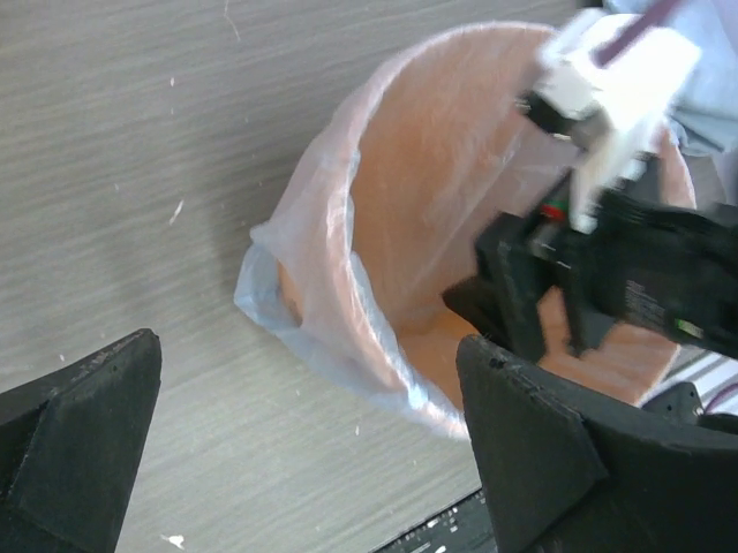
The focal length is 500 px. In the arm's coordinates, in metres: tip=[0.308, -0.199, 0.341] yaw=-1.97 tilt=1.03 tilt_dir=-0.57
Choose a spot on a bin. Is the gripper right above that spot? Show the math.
Bin: pixel (426, 158)
Going straight down, the gripper lands at: (213, 342)
Error right in the picture ≈ 0.135 m
Error up in the picture ≈ 0.134 m
Picture right, in the arm's axes = (cos(yaw), sin(yaw)) = (cos(-1.97), sin(-1.97)) = (-0.389, -0.921)
Picture up, in the arm's axes = (-sin(yaw), cos(yaw)) = (0.921, -0.389)
Move = error right × picture right + error up × picture up = 0.135 × (-0.389, -0.921) + 0.134 × (0.921, -0.389) = (0.071, -0.176) m
New position = tip + move = (0.308, -0.199) + (0.071, -0.176) = (0.379, -0.375) m
Length of the move = √(0.071² + (-0.176)²) = 0.190 m
Lined up (within 0.02 m)? 0.190 ≥ 0.02, so no
